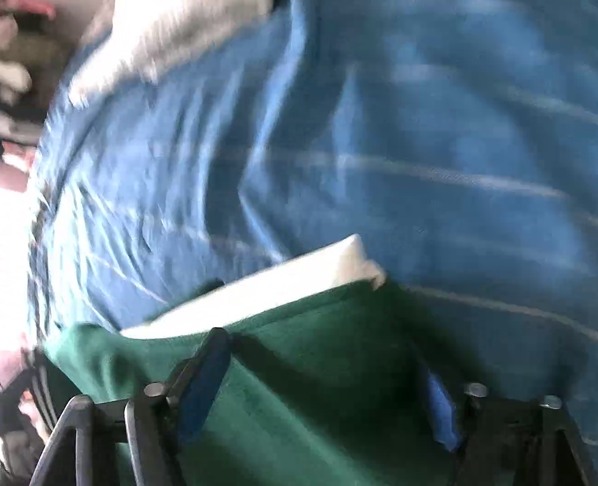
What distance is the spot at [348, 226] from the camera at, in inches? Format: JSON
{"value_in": 6.8}
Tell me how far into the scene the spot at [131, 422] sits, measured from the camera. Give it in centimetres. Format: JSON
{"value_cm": 5.6}
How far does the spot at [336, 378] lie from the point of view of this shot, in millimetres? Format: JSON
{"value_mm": 104}
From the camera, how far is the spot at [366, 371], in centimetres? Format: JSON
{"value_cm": 10.3}
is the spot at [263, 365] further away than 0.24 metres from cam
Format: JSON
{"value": false}
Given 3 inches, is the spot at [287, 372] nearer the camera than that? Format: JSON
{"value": false}
